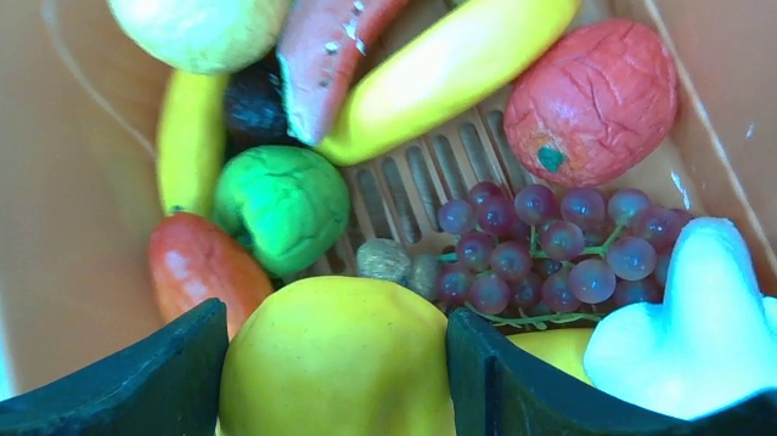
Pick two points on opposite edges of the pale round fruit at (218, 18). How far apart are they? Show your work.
Actual size ≈ 7.8 cm
Opposite edges: (114, 18), (283, 18)
Apparent size = 283 − 114 = 169 px
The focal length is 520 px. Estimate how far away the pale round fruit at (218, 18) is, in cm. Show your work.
Distance = focal length × actual size ÷ apparent size = 520 × 7.8 ÷ 169 = 24.0 cm
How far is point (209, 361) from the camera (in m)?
0.13
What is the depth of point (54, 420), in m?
0.07
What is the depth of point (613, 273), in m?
0.22
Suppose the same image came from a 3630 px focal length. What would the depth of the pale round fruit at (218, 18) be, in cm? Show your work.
Distance = focal length × actual size ÷ apparent size = 3630 × 7.8 ÷ 169 = 167.5 cm
